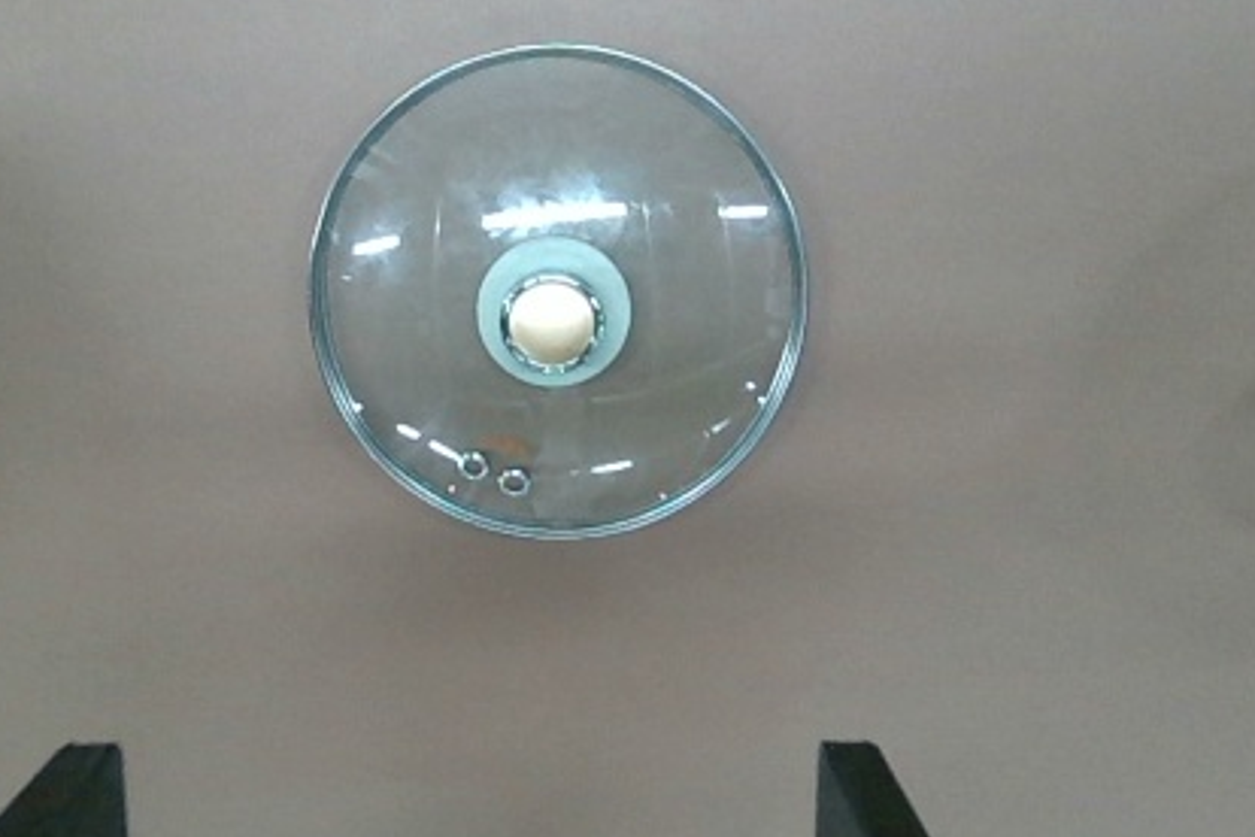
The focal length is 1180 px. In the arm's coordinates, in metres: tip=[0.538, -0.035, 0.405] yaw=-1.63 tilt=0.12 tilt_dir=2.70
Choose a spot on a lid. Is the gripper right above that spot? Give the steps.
Lid: at (562, 283)
Going straight down, the gripper lands at: (563, 302)
Gap right in the picture ≈ 0.000 m
Gap up in the picture ≈ 0.008 m
Picture right, in the arm's axes = (cos(yaw), sin(yaw)) = (cos(-1.63), sin(-1.63)) = (-0.059, -0.998)
Picture up, in the arm's axes = (-sin(yaw), cos(yaw)) = (0.998, -0.059)
Move = gap right × picture right + gap up × picture up = 0.000 × (-0.059, -0.998) + 0.008 × (0.998, -0.059) = (0.008, 0.000) m
Goal = tip + move = (0.538, -0.035) + (0.008, 0.000) = (0.546, -0.035) m
Length of the move = √(0.008² + 0.000²) = 0.008 m
Lined up (within 0.02 m)? 0.008 < 0.02, so yes
